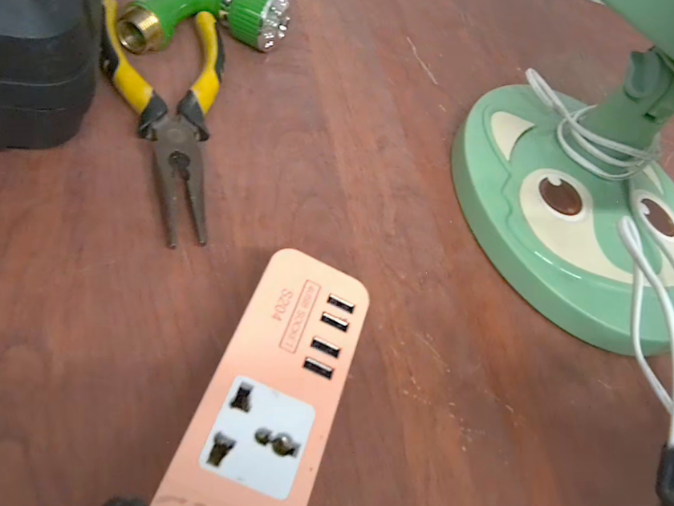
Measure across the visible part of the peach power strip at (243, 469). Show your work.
Real size: about 4.7 cm
Endpoints: (178, 449), (311, 491)
Size in pixels = sqrt((311 - 178)^2 + (491 - 449)^2) = 139 px
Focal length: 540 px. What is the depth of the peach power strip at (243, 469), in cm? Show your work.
Distance from the camera = focal length * real size / size in pixels = 540 * 4.7 / 139 = 18.3 cm
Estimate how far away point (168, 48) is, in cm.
31.4
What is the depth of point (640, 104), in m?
0.346
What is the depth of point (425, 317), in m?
0.285
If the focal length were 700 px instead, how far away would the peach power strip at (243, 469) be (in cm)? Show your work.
Distance from the camera = focal length * real size / size in pixels = 700 * 4.7 / 139 = 23.7 cm
